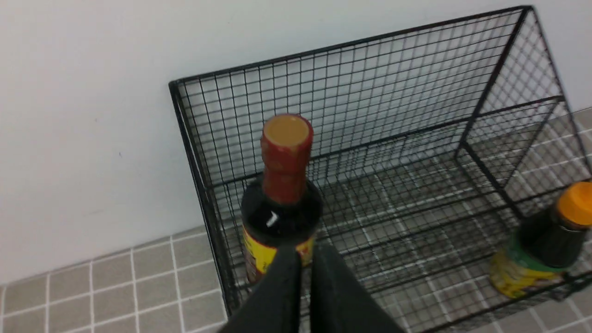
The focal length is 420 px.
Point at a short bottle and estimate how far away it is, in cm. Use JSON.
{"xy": [282, 202], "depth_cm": 28.9}
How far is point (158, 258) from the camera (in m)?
0.512
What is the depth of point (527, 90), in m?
0.536
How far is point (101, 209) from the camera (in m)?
0.455
